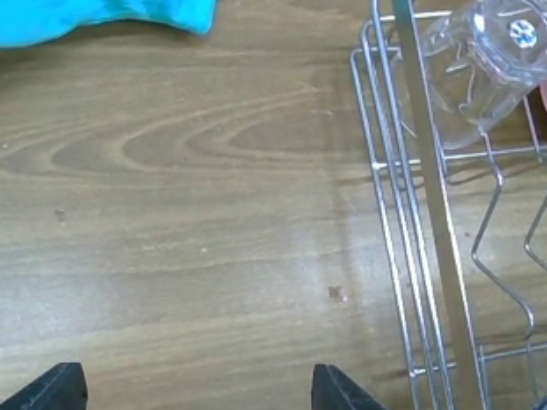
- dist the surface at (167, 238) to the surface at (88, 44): 10.9 cm
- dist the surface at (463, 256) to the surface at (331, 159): 9.5 cm
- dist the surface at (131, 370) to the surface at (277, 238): 10.4 cm
